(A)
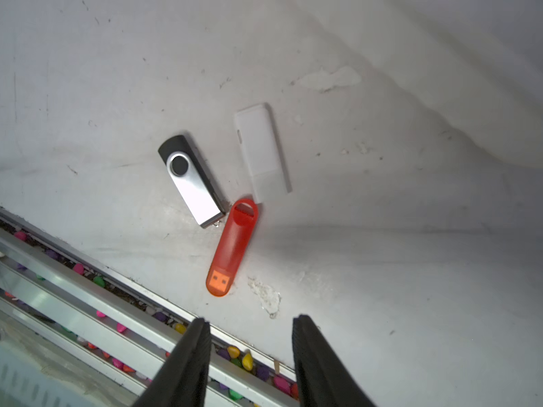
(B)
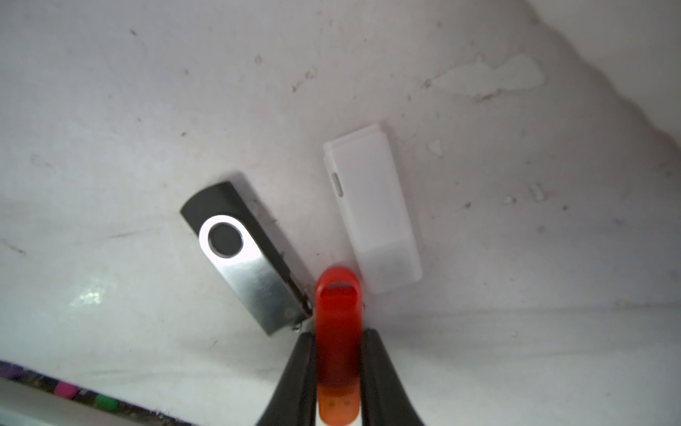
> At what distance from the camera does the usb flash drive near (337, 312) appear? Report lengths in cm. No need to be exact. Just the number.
8
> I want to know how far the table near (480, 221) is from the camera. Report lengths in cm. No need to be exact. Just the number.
9
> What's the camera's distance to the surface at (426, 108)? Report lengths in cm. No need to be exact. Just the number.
8
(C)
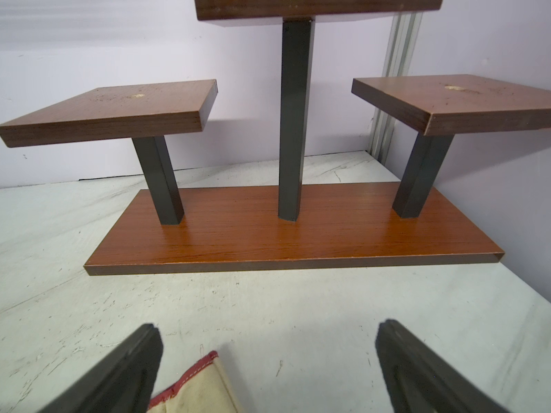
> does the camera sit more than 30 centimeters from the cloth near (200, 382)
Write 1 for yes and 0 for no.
0
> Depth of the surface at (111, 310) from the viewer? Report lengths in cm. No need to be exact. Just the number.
23
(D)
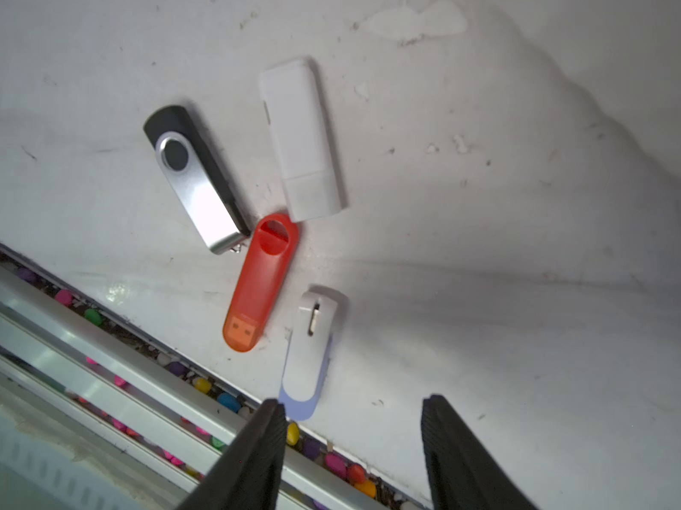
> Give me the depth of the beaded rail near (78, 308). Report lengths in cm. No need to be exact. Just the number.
18
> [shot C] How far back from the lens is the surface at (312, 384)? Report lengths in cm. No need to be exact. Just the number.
18
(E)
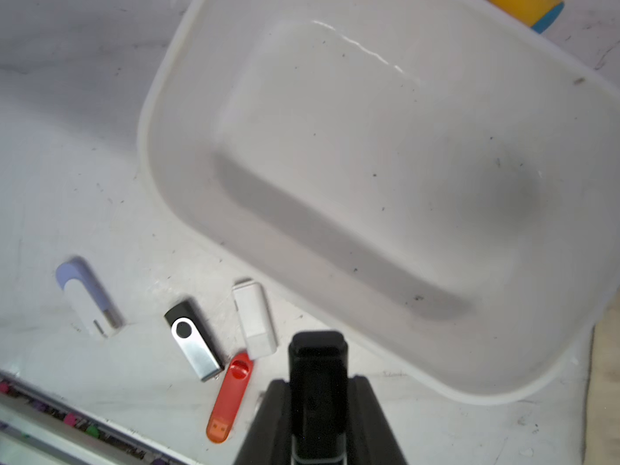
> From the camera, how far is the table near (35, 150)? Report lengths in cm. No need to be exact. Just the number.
22
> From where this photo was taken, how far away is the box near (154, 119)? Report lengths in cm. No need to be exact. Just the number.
16
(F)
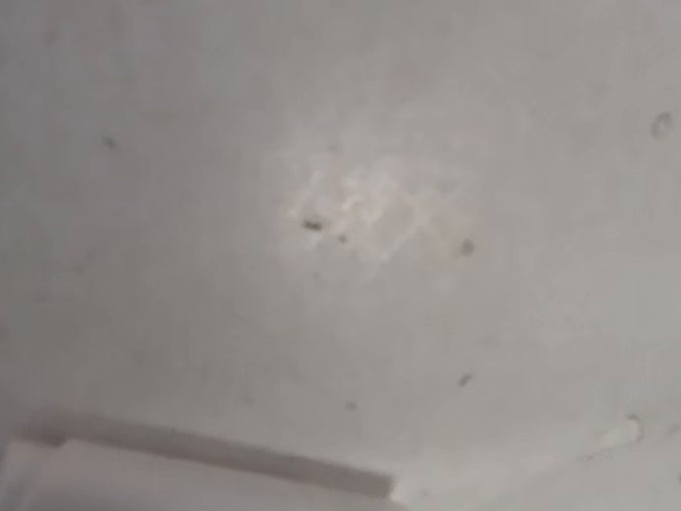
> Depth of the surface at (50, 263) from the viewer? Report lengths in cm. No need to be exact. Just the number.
6
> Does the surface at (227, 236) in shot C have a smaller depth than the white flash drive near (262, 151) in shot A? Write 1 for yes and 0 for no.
0
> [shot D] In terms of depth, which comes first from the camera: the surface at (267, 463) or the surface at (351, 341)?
surface at (267, 463)
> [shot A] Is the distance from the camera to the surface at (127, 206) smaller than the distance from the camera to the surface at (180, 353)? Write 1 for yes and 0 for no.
0
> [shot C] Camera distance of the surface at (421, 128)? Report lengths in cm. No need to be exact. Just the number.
18
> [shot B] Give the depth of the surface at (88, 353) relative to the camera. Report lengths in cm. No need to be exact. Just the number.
10
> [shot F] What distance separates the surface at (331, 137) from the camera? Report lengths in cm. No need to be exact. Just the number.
6
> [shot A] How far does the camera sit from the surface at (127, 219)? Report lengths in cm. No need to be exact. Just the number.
15
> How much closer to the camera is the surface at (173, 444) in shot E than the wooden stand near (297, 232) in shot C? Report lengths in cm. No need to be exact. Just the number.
6
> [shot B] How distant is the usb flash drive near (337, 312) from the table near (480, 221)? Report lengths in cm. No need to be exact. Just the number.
6
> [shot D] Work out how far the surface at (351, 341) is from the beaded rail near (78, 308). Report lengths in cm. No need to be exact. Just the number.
17
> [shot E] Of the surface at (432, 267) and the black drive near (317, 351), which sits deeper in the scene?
surface at (432, 267)
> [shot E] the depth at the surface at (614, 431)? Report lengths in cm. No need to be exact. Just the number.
20
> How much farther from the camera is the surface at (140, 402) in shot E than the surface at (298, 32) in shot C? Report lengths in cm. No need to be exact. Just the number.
4
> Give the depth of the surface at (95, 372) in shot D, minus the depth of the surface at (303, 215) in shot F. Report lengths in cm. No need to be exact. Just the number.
11
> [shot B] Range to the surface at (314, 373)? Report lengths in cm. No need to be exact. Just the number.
8
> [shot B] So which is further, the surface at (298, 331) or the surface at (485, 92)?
surface at (298, 331)
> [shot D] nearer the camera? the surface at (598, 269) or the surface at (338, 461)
surface at (598, 269)
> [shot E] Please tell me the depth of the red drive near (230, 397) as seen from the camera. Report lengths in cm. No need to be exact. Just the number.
22
